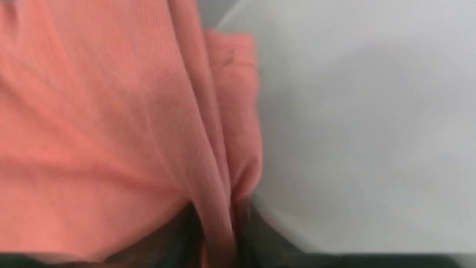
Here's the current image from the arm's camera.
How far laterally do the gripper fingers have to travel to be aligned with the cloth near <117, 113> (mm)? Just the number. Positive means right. -51
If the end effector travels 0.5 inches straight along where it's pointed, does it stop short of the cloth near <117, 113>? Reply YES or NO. YES
